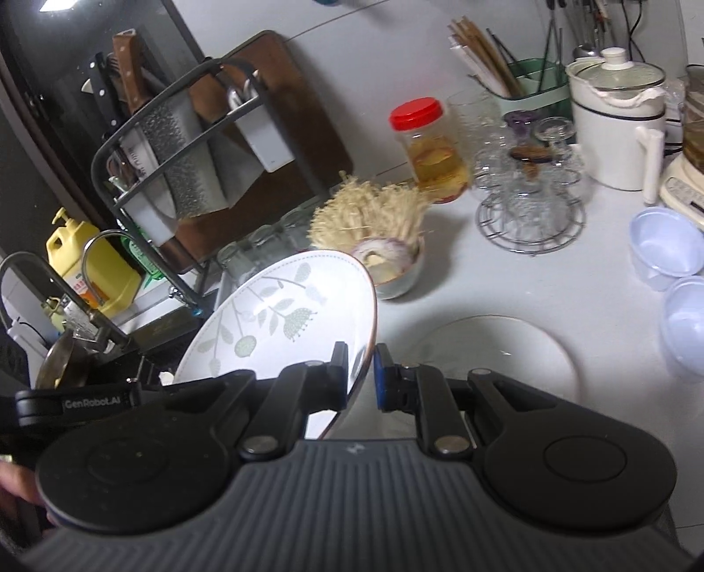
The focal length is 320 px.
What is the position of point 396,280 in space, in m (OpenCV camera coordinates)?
(0.047, 0.012, 0.379)

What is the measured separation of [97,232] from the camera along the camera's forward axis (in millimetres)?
671

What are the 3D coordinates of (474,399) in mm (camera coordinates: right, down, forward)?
(33, 36, 81)

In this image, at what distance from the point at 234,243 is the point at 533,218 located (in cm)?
48.9

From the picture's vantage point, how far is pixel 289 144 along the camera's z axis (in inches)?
16.03

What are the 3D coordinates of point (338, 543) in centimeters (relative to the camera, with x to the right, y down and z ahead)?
(-0.3, 3.8, 3.3)

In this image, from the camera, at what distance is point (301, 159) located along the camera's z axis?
419 millimetres

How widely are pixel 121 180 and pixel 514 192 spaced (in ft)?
1.759

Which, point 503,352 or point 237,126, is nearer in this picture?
point 503,352

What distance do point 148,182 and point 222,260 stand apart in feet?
0.715

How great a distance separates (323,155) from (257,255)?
0.716 ft

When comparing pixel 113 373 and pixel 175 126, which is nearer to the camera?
pixel 175 126

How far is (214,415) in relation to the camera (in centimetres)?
6.3

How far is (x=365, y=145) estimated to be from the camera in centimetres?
56.7

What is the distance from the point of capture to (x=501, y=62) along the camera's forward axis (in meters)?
0.415

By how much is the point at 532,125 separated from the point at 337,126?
1.075ft

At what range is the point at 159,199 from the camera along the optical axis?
0.411 meters

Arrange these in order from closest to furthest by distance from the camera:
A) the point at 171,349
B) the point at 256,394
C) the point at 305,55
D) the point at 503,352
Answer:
the point at 256,394, the point at 503,352, the point at 305,55, the point at 171,349

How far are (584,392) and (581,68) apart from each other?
49.8cm

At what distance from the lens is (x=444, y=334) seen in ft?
1.054

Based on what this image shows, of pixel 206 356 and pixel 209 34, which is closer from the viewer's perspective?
pixel 206 356

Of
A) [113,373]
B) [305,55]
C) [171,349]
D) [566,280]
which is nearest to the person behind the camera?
[566,280]

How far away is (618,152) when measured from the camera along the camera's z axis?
1.125 ft
